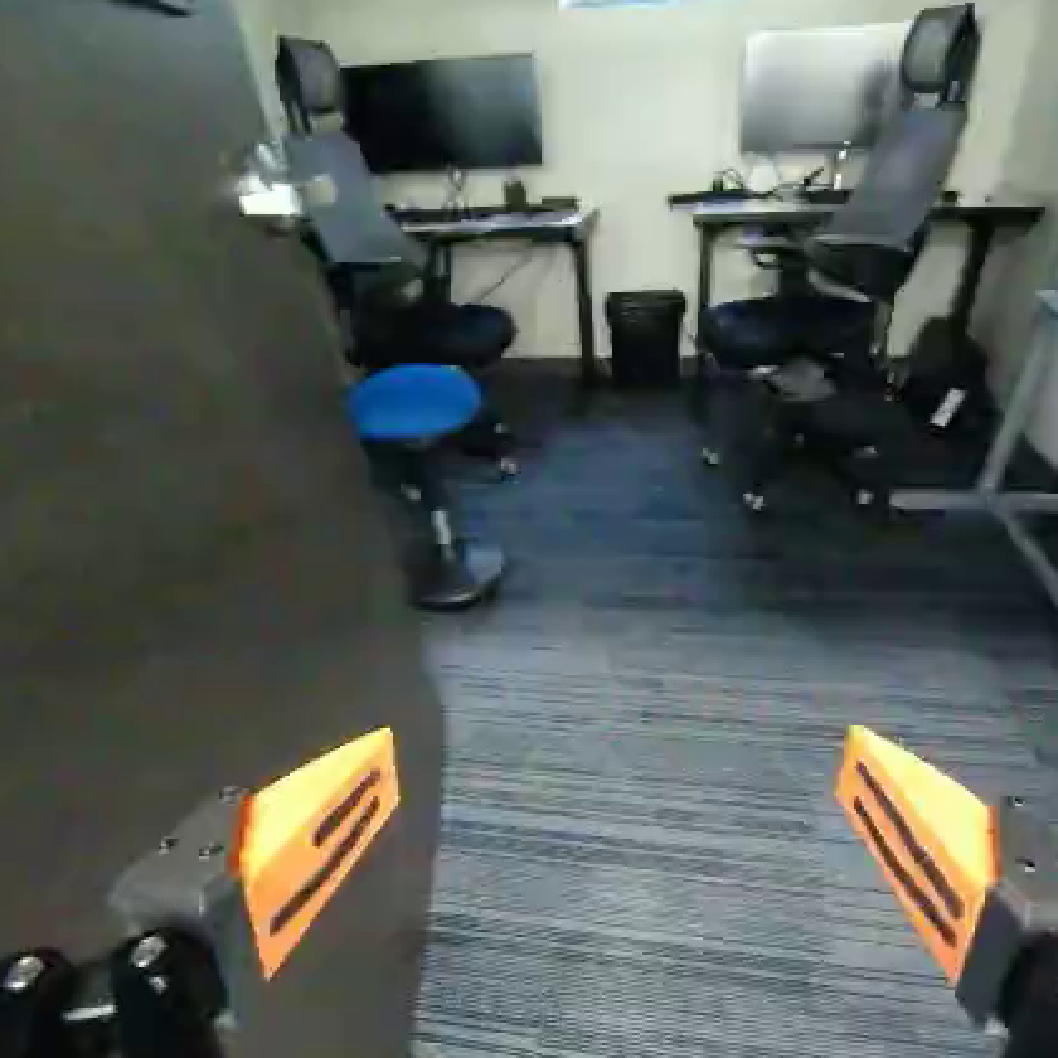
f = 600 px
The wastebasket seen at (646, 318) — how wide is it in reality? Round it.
Roughly 32 centimetres.
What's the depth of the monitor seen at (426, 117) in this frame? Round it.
241 centimetres from the camera.
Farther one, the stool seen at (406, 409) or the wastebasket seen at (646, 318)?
Probably the wastebasket.
